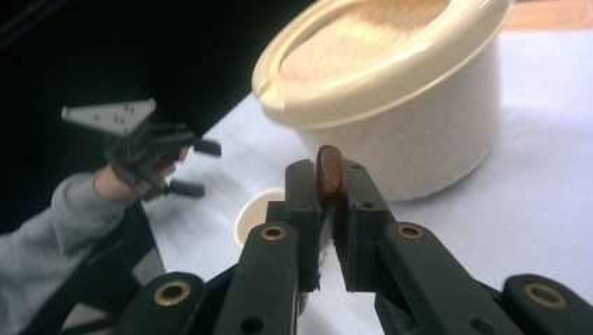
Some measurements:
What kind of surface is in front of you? It is a pale, whitish surface, with a dark area beyond its edge.
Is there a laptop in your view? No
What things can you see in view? a cream tub, a small white round item, a brown item in the gripper, another gripper and a sleeved arm
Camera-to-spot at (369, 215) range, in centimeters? 7.7
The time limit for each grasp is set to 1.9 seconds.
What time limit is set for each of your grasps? 1.9 seconds
